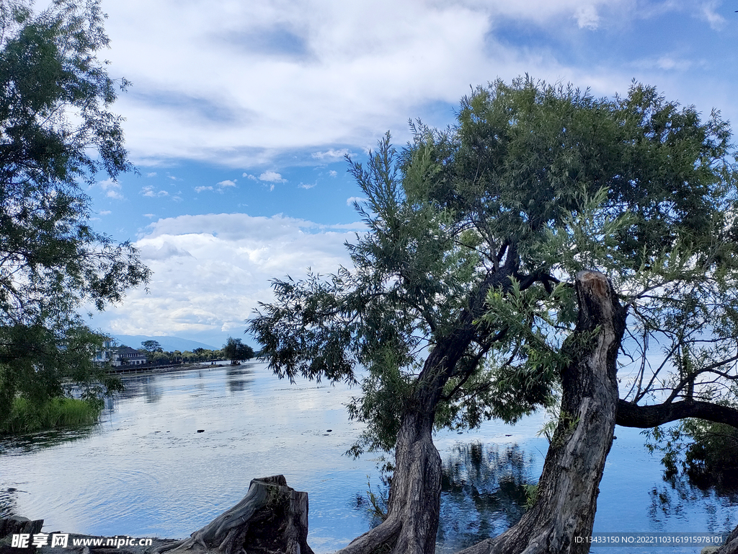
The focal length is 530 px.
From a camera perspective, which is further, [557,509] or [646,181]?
[646,181]

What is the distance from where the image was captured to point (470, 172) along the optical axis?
1210 centimetres

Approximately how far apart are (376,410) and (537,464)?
9.81 metres

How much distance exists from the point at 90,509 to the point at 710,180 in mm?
17893

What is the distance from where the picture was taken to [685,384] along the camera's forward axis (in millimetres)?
10156

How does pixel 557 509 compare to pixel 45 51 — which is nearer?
pixel 557 509

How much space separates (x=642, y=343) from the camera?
1050cm

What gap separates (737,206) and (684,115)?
2613mm

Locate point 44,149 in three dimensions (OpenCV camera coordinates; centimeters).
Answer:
(-800, -313, 1318)

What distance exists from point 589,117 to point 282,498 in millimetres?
8775

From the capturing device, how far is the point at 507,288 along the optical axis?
35.3 feet

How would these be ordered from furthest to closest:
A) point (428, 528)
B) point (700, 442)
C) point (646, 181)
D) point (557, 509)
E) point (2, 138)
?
point (700, 442), point (2, 138), point (646, 181), point (428, 528), point (557, 509)

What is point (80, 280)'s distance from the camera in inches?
563

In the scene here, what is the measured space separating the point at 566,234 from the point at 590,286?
1.17 metres

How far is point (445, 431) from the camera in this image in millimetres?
25219

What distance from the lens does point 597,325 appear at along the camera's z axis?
7.43 m

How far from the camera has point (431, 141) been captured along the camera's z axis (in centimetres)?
1174

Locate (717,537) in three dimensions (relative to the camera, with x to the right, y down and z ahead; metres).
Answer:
(7.50, 5.60, 11.51)

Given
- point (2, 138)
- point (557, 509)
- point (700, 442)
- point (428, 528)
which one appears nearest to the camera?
point (557, 509)

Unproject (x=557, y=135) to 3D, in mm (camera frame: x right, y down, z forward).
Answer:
(3749, -2803, 10641)

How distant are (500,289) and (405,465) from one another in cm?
335

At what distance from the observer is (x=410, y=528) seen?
7.94 m

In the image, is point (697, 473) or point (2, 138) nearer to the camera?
point (2, 138)
